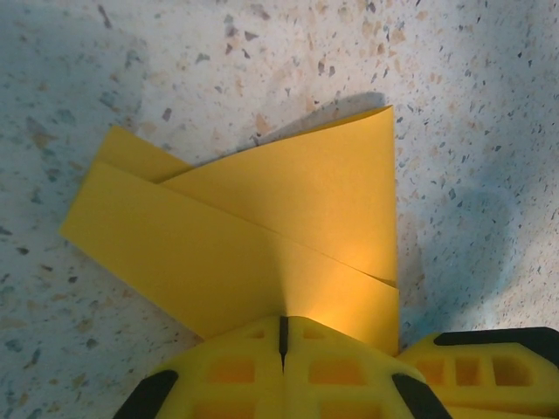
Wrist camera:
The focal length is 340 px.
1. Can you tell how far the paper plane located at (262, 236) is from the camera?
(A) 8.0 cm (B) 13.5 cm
A
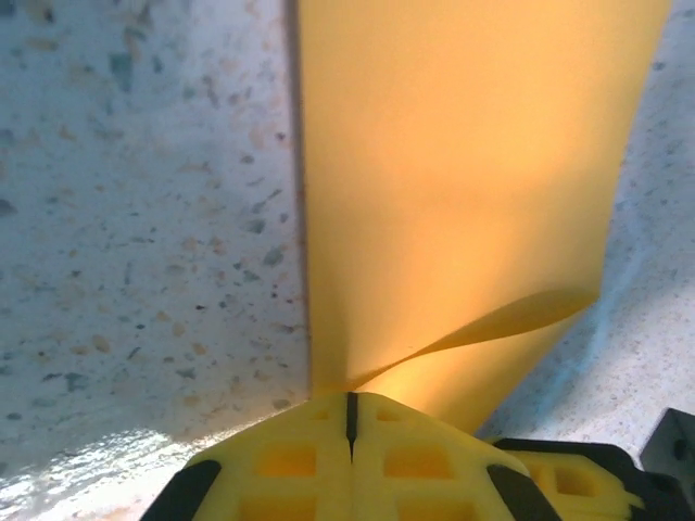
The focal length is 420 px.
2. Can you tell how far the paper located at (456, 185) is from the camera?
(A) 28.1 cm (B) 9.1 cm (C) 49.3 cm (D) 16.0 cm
B
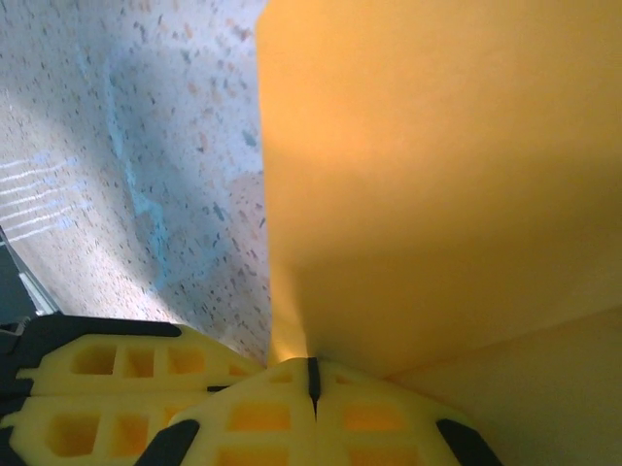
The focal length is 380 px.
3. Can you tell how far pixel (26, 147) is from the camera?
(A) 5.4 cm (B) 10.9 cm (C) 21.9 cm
C
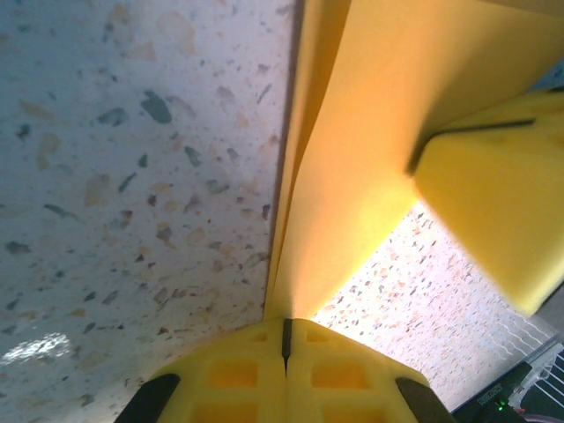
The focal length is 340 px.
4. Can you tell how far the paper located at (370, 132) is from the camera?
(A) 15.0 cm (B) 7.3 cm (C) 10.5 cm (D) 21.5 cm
B
